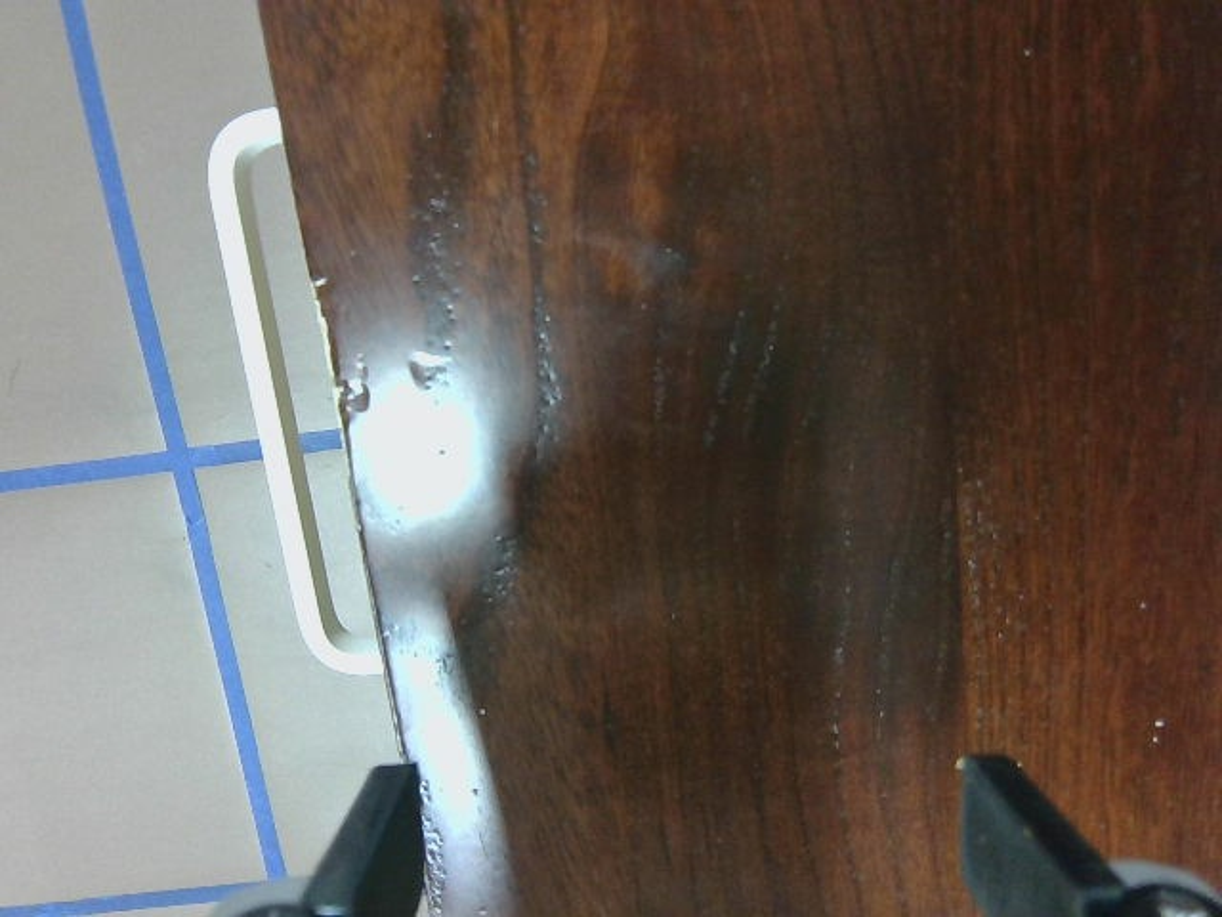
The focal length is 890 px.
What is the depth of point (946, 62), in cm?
19.5
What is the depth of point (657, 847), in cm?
23.6
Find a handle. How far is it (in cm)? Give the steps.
Location: (249, 134)
Endpoints: (236, 118), (341, 671)
Size in pixels = √((341 − 236)² + (671 − 118)²) = 563 px
Actual size ≈ 16.6 cm
Depth = focal length × actual size ÷ size in pixels = 890 × 16.6 ÷ 563 = 26.2 cm
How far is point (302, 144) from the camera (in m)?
0.198
